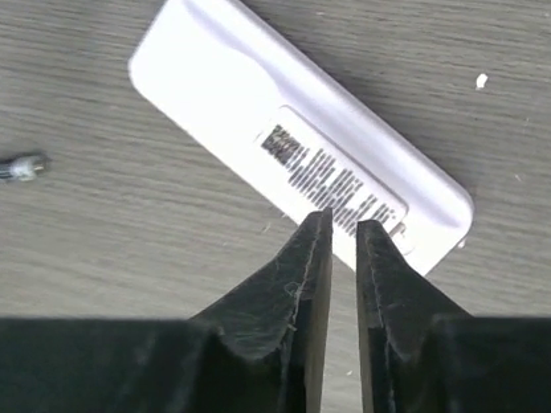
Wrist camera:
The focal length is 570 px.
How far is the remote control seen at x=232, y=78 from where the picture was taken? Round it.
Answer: 20 cm
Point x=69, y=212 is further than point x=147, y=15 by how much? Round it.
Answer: 5 cm
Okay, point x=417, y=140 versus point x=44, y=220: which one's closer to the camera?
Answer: point x=417, y=140
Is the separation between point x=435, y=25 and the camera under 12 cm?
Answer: no
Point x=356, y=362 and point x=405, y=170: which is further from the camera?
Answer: point x=356, y=362
